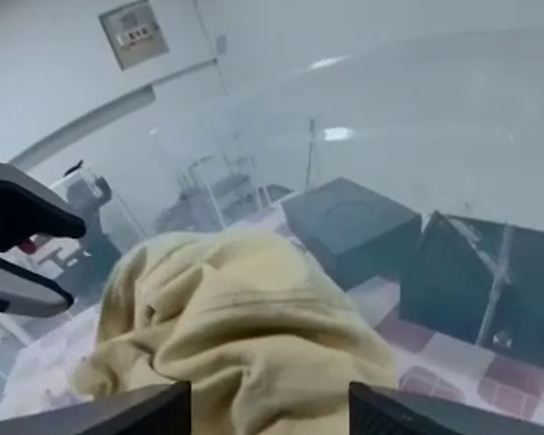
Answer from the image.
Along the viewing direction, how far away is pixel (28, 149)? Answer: Approximately 184.6 centimeters.
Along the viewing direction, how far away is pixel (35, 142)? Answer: Approximately 181.9 centimeters.
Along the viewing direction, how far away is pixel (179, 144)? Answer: Approximately 39.9 centimeters.
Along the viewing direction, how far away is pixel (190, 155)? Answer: Approximately 40.1 centimeters.
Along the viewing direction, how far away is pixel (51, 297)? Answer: Approximately 14.7 centimeters.
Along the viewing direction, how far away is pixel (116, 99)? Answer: Approximately 208.0 centimeters.
